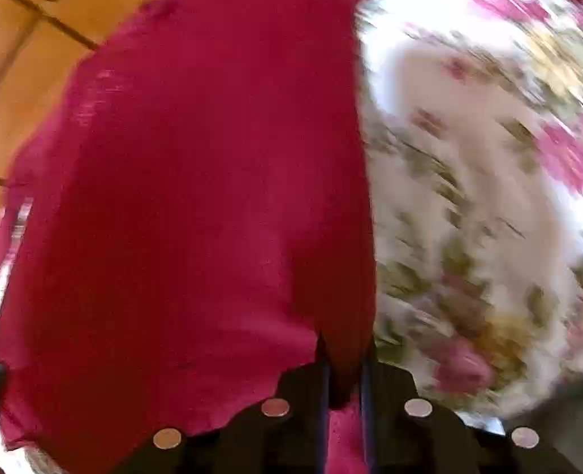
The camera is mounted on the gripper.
How far away from the viewer does the point at (184, 241) sit, in centimeters? Leave out the unit.
17.6
If you measured from the camera, would the point at (147, 152) or the point at (429, 446) be closer?
point at (429, 446)
What's the spatial distance between the point at (538, 21) and the point at (580, 73), in centimeters? Leave out the unit.
5.1
camera to the point at (206, 177) distance pls
Give it in centimeters. Leave out the unit.
18.0
what is distance of the point at (580, 73) to the camera
Give it in centimeters. Leave out the unit.
14.0
